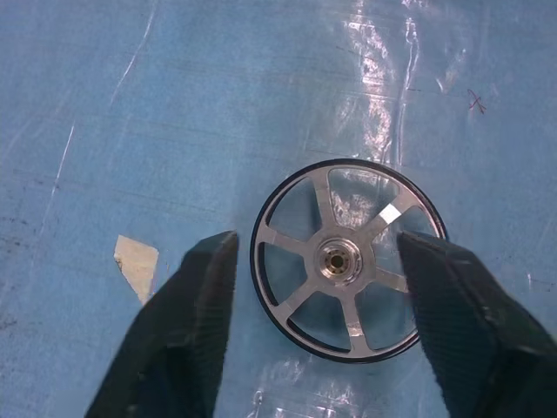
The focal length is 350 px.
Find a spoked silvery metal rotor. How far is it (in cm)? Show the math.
Location: (341, 266)
Edges: (316, 354), (369, 162)
Size in pixels = √((369 − 316)² + (354 − 162)²) = 199 px
Real size ≈ 8.6 cm
Depth = focal length × real size ÷ size in pixels = 350 × 8.6 ÷ 199 = 15.1 cm
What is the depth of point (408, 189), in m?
0.15
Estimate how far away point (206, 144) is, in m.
0.18
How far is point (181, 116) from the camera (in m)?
0.19
